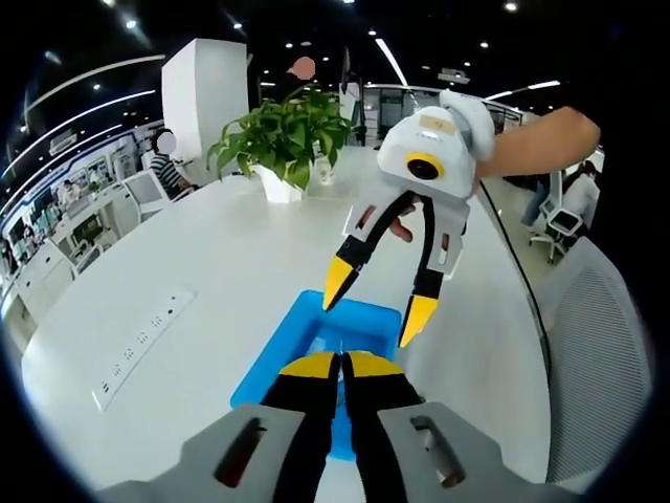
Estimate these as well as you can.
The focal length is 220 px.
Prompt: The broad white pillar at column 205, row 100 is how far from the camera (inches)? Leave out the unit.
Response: 79.5

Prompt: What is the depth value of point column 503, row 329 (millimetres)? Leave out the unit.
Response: 250

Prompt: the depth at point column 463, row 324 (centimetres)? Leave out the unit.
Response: 27.0

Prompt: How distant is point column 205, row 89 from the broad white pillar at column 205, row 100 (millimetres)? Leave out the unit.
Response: 164

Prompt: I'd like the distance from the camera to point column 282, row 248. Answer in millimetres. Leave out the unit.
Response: 439

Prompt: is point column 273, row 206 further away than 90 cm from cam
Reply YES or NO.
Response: NO

